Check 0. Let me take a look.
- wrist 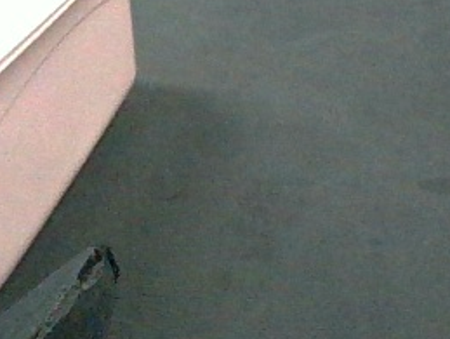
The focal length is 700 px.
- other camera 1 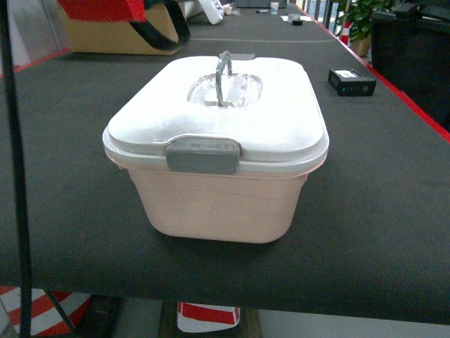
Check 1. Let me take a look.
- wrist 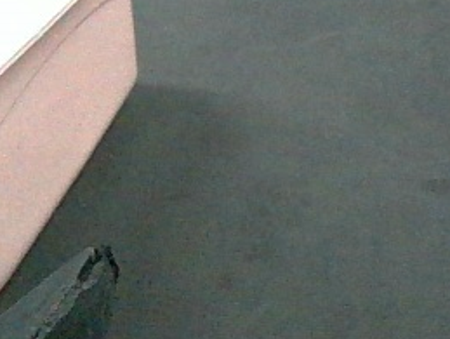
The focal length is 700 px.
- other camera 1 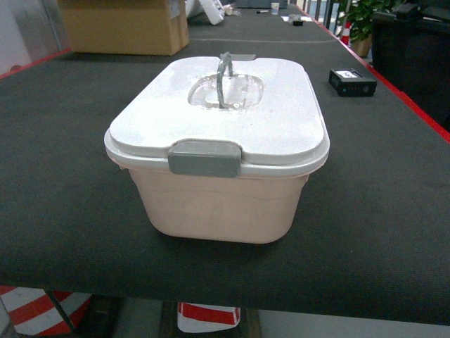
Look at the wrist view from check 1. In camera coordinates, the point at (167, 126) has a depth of 54.1 cm.
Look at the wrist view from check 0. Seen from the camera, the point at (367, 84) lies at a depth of 57.6 cm.
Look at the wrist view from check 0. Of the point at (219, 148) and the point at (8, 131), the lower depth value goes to the point at (8, 131).
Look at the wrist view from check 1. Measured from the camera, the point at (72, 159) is 46.5 cm away.
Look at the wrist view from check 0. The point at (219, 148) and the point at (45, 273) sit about 15.2 cm from each other.
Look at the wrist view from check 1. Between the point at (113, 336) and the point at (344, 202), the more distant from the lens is the point at (344, 202).
